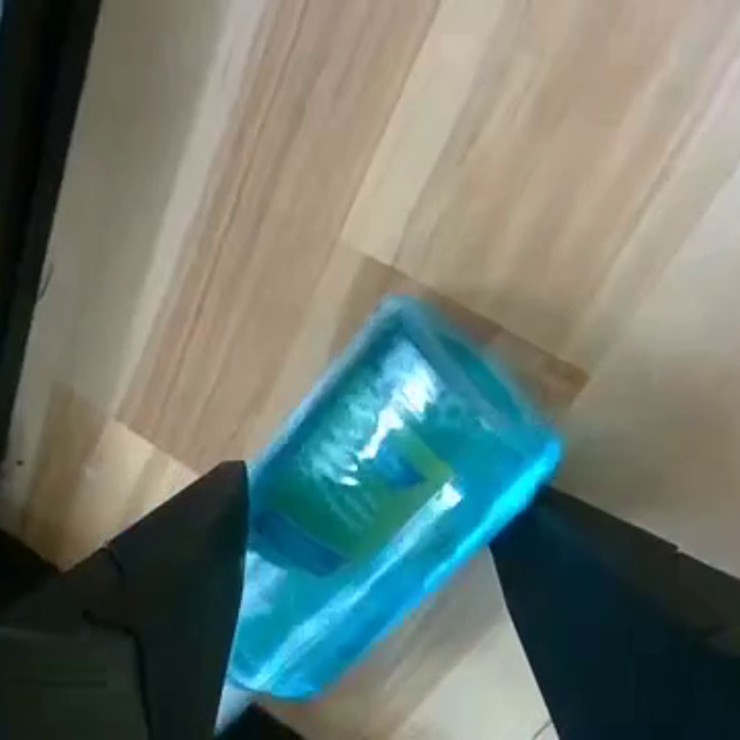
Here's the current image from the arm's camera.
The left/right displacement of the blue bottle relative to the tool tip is 3 millimeters to the right.
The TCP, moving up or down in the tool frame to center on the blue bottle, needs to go 15 millimeters up.
